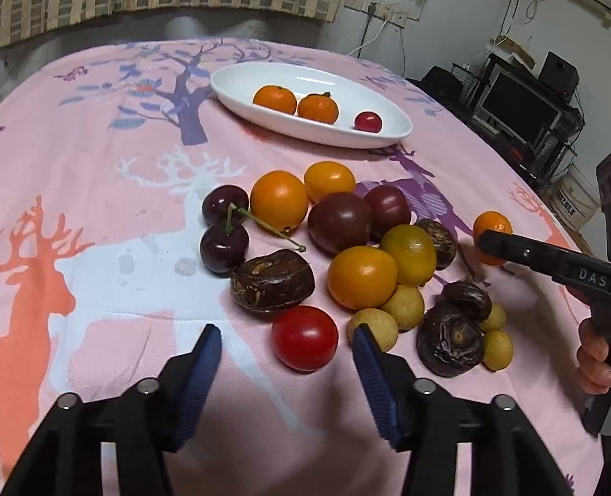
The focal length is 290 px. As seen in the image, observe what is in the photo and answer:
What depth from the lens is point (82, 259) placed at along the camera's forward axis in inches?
5.20

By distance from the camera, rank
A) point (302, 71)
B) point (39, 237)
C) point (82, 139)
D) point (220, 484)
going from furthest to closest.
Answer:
1. point (302, 71)
2. point (82, 139)
3. point (39, 237)
4. point (220, 484)

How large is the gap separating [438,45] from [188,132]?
1.520 metres

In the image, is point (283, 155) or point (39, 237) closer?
point (39, 237)

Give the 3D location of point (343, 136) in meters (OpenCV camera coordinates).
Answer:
(0.035, -0.101, 0.248)

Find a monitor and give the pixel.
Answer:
(520, 105)

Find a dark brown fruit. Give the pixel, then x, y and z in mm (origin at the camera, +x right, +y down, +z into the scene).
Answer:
[272, 283], at (-15, 16, 128)

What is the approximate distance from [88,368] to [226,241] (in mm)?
97

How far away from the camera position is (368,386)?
93mm

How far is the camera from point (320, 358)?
119mm

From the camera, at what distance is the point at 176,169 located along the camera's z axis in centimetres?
20.5

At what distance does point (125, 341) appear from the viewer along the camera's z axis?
11.3cm

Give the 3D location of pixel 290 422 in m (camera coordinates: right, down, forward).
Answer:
(-0.005, 0.077, 0.112)

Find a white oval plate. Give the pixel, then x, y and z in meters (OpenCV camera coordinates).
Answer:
(239, 86), at (-0.083, -0.212, 0.328)

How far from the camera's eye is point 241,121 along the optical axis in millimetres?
266

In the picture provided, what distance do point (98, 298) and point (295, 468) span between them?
12.8 cm

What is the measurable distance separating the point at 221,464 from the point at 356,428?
64 mm

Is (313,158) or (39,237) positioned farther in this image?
(313,158)

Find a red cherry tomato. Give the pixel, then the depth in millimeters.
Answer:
(305,338), 118 millimeters

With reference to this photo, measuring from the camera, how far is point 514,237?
162 millimetres

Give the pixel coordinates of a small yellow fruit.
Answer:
(373, 328)

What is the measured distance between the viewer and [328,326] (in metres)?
0.123
